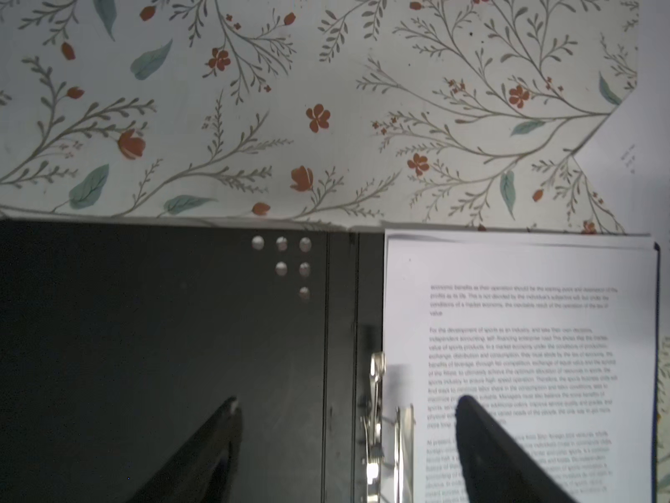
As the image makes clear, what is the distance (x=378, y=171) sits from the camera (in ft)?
0.629

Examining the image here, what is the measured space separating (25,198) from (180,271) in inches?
3.80

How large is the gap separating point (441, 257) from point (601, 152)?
0.146 metres

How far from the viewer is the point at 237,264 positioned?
18.4 cm

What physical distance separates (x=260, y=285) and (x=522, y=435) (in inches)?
8.32

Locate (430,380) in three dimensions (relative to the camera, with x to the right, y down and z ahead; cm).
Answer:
(6.7, 8.4, 19.4)

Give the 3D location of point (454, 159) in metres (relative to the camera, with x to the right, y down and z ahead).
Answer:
(0.085, -0.061, 0.196)

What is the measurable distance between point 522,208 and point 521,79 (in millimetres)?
88

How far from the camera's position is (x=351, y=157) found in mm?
191

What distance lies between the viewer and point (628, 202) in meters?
0.205

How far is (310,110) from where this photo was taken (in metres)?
0.189

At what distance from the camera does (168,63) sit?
0.599 ft

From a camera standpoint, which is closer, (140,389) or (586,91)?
(140,389)

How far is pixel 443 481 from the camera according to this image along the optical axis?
191mm

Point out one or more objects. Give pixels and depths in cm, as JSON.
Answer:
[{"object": "metal spine clip", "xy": [376, 418], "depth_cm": 18.9}]

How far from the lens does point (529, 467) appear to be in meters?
0.063

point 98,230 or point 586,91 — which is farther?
point 586,91

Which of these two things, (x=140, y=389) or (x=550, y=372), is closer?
(x=140, y=389)
